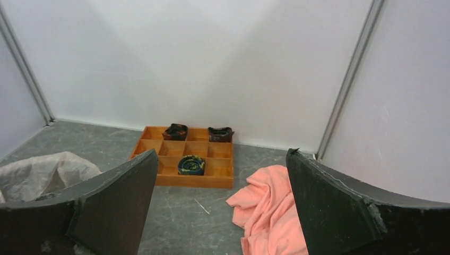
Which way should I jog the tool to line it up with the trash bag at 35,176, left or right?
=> Left
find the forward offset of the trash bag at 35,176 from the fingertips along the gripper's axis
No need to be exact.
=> 0.11 m
